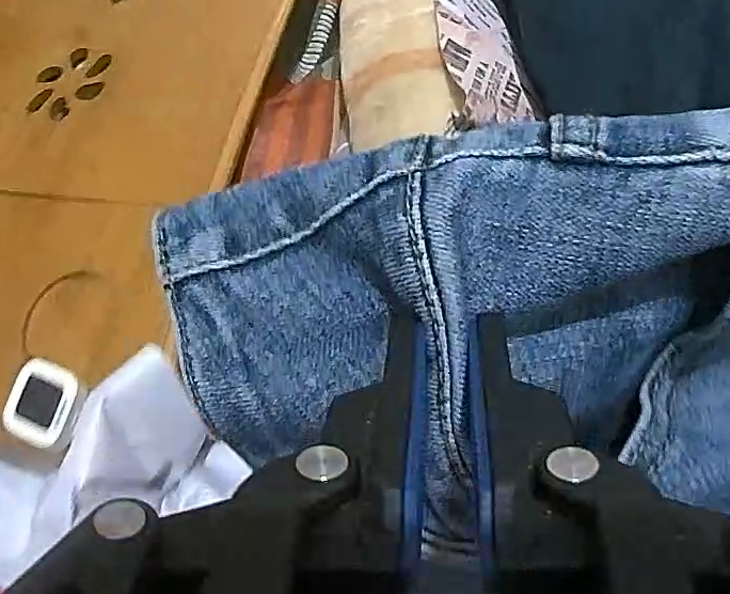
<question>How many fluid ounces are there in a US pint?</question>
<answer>16 fluid ounces</answer>
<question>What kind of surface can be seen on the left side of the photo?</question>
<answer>It's an orange-brown, wood-like surface with a flower-shaped set of cutouts.</answer>
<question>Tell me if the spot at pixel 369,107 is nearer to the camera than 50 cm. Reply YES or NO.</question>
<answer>YES</answer>
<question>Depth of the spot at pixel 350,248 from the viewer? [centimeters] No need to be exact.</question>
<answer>Estimated at 13 cm.</answer>
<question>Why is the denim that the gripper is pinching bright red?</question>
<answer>It's blue, not red.</answer>
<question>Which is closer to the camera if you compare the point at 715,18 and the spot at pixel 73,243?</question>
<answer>Pretty sure it's the point at 715,18.</answer>
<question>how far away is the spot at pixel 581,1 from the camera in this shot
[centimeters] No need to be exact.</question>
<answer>Somewhere near 35 cm.</answer>
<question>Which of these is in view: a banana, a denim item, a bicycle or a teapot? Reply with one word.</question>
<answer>Denim</answer>
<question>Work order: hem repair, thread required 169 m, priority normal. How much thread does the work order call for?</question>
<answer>The work order calls for 169 m of thread.</answer>
